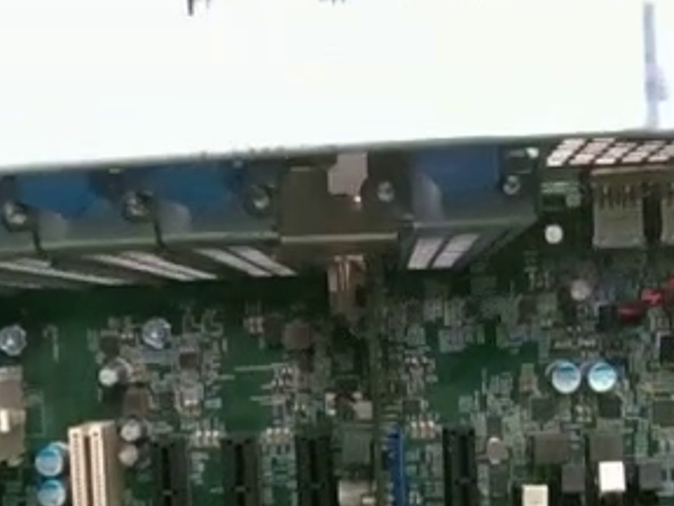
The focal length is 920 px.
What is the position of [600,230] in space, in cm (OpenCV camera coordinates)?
(6.9, -0.5, 24.1)

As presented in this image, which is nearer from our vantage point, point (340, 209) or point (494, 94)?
point (494, 94)

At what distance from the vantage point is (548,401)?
0.252 m

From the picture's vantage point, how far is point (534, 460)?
248 mm

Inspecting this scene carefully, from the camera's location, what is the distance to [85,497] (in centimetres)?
24.4

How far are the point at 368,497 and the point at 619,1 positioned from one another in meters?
0.169

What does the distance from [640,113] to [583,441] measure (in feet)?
0.523

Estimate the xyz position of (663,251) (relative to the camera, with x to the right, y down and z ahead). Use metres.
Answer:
(0.089, 0.000, 0.252)

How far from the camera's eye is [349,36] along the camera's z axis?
4.41 inches

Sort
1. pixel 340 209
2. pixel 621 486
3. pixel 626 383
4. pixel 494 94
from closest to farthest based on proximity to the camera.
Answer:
pixel 494 94, pixel 340 209, pixel 621 486, pixel 626 383

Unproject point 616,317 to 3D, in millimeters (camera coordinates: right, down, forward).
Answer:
(73, 17, 239)

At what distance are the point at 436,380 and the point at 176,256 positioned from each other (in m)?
0.102

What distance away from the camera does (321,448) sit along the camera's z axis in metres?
0.250

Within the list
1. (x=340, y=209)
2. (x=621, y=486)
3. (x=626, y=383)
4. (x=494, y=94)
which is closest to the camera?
(x=494, y=94)

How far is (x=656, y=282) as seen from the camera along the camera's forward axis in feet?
0.828

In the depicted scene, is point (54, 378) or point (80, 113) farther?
point (54, 378)

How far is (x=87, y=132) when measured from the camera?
0.370 feet

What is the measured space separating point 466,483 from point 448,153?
135 millimetres

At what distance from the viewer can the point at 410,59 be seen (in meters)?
0.111

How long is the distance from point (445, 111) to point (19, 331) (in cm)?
18.7

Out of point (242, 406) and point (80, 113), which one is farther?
point (242, 406)

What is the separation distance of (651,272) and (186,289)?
12.9cm

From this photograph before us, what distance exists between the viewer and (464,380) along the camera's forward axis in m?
0.254
